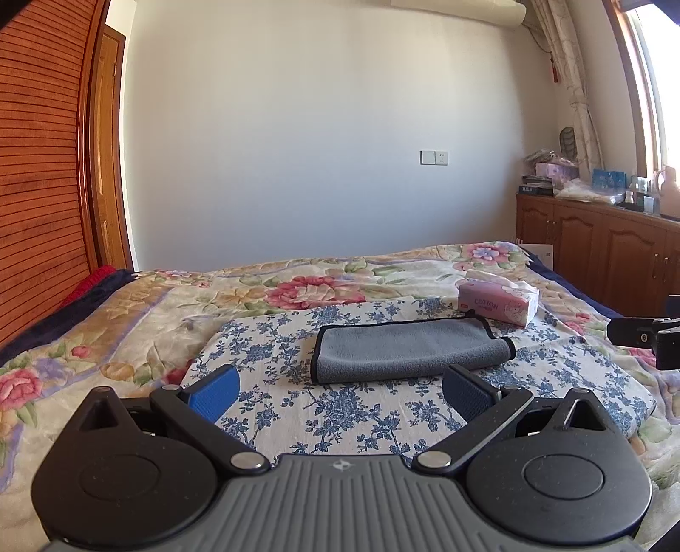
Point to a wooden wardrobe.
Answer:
(38,169)

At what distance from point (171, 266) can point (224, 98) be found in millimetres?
1044

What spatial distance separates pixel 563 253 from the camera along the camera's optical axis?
1.341m

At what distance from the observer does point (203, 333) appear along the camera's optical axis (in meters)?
0.609

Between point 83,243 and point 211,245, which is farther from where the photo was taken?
point 211,245

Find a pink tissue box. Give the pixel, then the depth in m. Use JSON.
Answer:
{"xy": [497, 303], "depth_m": 0.538}

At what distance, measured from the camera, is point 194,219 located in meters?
1.653

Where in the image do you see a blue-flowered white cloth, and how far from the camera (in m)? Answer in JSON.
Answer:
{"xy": [297, 407], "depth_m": 0.356}

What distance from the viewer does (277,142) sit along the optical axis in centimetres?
155.0

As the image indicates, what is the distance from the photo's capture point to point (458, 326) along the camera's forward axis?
1.702 feet

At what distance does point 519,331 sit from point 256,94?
5.572 feet

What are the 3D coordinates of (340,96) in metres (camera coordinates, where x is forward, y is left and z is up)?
(1.488, 0.014, 1.081)

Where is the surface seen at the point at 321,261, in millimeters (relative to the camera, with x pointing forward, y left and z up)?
(1044, 73, 108)

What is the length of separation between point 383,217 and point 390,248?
0.185 m

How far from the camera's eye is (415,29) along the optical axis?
52.89 inches

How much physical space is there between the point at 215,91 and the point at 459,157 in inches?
57.46

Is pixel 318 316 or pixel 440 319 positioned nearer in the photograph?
pixel 440 319

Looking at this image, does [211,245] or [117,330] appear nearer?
[117,330]

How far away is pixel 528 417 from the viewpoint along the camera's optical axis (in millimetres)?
82

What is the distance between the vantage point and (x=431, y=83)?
4.837 feet
